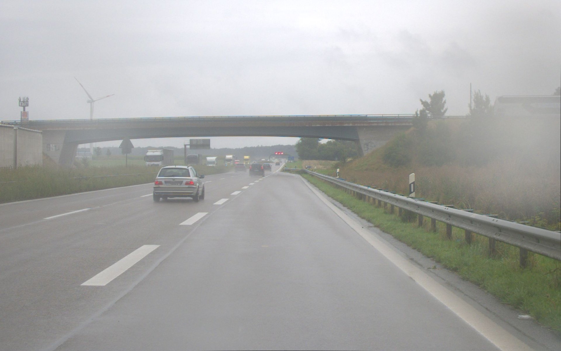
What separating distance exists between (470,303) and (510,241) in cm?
209

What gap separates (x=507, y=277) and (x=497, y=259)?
9.15 ft

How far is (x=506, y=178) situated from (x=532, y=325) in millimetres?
22237

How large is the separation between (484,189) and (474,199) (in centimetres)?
125

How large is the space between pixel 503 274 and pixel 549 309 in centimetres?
279

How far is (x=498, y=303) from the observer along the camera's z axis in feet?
37.2

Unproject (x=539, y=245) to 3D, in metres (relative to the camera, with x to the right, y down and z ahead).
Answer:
(3.15, 0.88, 12.06)

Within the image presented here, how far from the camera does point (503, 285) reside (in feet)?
38.8

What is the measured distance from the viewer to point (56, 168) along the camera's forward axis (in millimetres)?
47595

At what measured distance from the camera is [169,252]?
16.9m

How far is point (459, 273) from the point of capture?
14429mm

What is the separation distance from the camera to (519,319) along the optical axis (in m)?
10.1

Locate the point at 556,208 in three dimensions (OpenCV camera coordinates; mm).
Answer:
(6728, 887, 24218)

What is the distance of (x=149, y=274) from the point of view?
13.5 meters

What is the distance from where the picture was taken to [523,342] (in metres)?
8.67

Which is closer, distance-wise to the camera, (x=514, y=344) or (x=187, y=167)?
(x=514, y=344)

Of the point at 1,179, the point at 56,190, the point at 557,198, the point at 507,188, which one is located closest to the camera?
the point at 557,198

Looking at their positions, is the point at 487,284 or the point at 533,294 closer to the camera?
the point at 533,294

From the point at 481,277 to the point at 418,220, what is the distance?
12.2 metres

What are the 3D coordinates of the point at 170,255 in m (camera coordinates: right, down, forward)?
(-1.81, 1.39, 16.77)

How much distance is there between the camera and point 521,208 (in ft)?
88.8

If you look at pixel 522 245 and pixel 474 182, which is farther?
pixel 474 182

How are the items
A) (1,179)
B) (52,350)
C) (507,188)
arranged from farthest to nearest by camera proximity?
1. (1,179)
2. (507,188)
3. (52,350)
